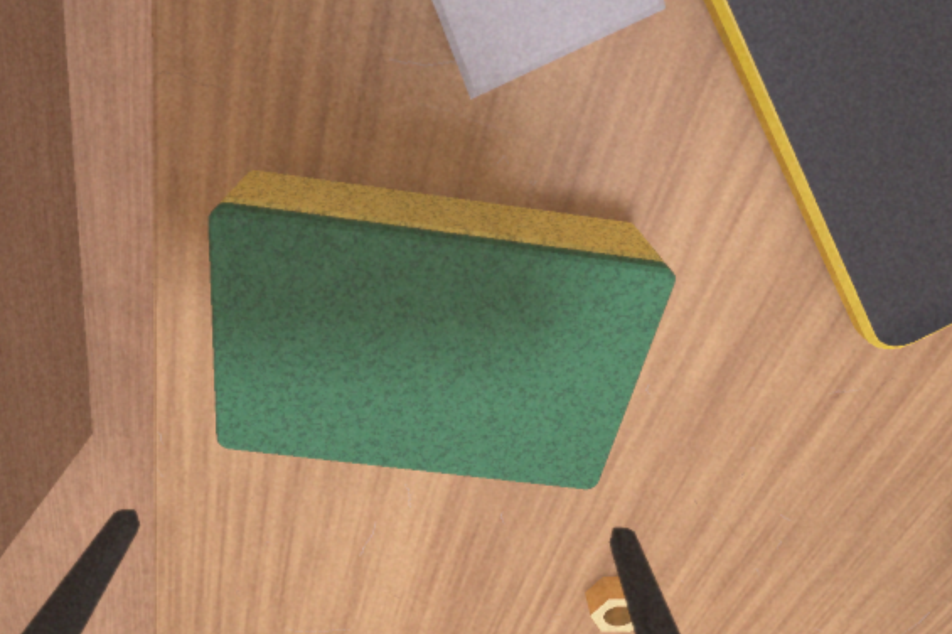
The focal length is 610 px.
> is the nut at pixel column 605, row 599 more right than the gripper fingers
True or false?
true
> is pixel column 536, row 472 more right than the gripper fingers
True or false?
true
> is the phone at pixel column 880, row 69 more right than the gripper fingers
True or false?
true
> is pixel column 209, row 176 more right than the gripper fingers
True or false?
false
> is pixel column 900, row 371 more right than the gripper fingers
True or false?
true
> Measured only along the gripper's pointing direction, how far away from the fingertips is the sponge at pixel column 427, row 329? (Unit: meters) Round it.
0.05 meters
